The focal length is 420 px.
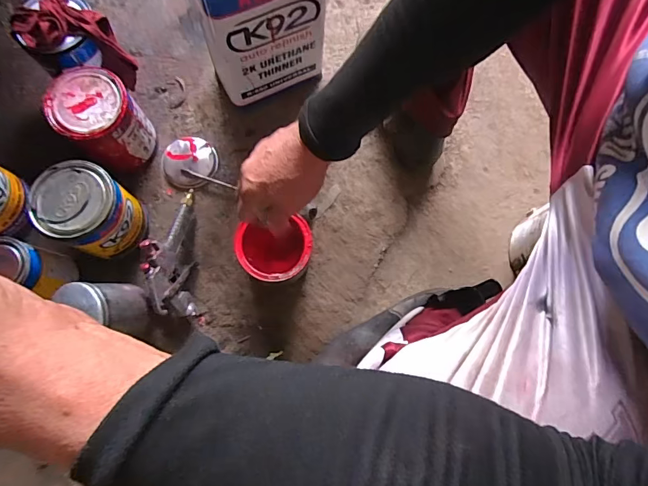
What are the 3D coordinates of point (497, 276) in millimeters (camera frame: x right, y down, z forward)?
(280, 54, 675)

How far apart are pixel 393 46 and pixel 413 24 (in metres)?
0.022

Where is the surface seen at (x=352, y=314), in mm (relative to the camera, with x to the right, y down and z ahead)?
(45, 111, 651)

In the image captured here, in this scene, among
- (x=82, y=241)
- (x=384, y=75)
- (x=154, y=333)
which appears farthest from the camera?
(x=154, y=333)

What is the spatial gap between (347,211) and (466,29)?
394mm

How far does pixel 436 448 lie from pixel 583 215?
0.825 feet

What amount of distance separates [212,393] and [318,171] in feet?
0.889

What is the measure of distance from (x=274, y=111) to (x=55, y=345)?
64.3 cm

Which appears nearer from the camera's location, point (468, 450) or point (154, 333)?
point (468, 450)

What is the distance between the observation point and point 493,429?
176 millimetres

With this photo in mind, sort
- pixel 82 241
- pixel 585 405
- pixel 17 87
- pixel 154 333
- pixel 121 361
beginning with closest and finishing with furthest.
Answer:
pixel 121 361 → pixel 585 405 → pixel 82 241 → pixel 154 333 → pixel 17 87

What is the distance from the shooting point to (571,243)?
0.334 m

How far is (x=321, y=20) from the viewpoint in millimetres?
589

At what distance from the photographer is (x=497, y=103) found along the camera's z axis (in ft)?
2.392

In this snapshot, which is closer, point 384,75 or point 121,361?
point 121,361

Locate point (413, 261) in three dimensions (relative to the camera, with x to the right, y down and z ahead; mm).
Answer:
(145, 30, 676)

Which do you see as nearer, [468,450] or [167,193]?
[468,450]

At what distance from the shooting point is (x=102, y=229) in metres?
0.533

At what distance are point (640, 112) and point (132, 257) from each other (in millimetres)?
639

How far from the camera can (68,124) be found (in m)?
0.552

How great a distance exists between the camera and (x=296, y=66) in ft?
2.148

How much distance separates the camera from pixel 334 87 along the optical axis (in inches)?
13.85

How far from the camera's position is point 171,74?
28.29 inches
